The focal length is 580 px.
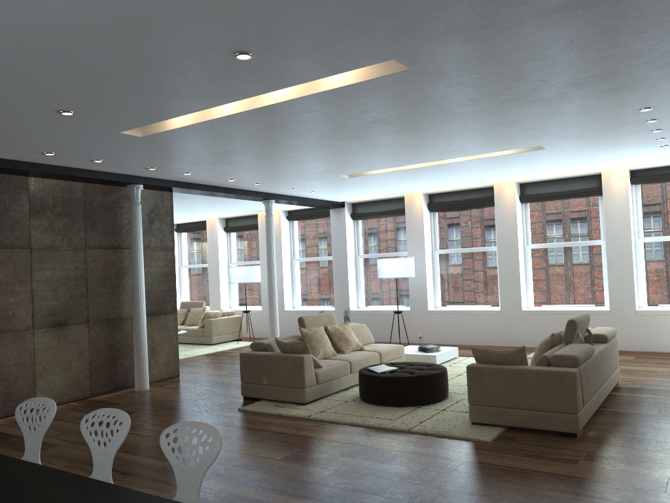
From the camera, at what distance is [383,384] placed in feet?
21.2

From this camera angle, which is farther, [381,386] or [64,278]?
[64,278]

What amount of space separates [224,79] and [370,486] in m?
3.14

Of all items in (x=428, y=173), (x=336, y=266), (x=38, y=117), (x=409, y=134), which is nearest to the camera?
(x=38, y=117)

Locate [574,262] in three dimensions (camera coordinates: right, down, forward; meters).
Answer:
(4.25, 0.20, 10.29)

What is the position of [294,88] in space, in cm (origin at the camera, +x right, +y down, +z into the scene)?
(-34, -135, 480)

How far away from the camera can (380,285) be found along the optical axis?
40.9ft

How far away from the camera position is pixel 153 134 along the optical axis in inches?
228

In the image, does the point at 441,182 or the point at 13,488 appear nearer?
the point at 13,488

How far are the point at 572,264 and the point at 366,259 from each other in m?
4.25

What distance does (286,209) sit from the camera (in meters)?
13.5

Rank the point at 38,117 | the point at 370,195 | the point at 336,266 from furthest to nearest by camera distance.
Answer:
the point at 336,266
the point at 370,195
the point at 38,117

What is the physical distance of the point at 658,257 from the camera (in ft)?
31.4

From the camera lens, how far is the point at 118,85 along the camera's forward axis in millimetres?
4266

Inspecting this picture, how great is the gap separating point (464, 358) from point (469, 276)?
7.75ft

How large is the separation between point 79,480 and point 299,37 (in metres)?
2.66

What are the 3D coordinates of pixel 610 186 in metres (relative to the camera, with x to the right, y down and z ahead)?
(4.60, -1.07, 9.67)

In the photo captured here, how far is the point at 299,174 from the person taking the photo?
8604mm

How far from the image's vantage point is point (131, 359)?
8.34m

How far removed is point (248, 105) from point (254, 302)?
32.1 ft

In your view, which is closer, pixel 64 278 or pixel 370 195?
pixel 64 278

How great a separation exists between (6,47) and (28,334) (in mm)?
4635

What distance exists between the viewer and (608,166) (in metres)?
9.22
